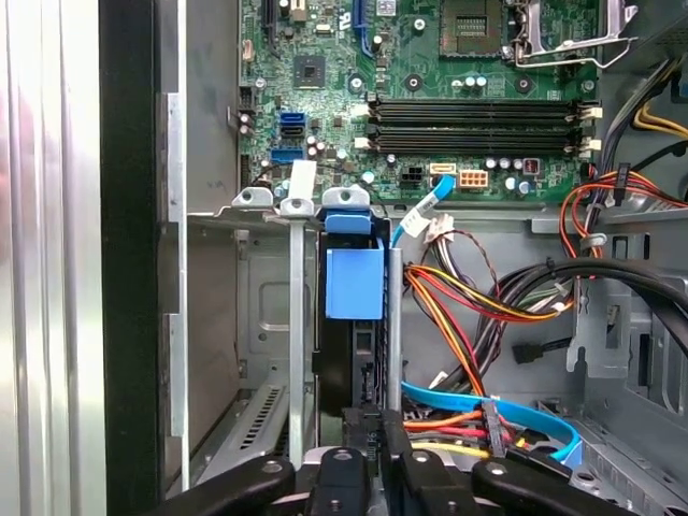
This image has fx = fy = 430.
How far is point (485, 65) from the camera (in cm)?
28.7
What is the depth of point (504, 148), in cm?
28.3
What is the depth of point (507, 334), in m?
0.311
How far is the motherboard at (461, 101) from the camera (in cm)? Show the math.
Physical span ≈ 23.5 cm
Edges: (240, 101), (593, 101)
Span in the image = 593 - 240 = 353 px
Depth = focal length * physical span / span in the image = 430 * 23.5 / 353 = 28.6 cm
